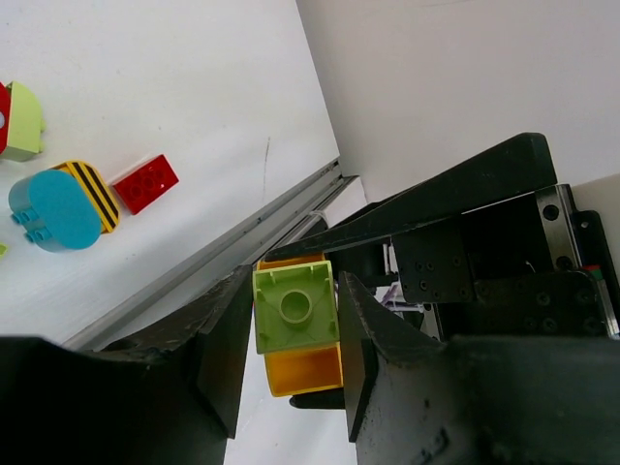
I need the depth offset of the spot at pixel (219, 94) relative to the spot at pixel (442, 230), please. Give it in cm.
29.2 cm
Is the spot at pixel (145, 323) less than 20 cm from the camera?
No
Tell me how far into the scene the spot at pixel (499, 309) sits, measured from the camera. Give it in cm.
16.4 cm
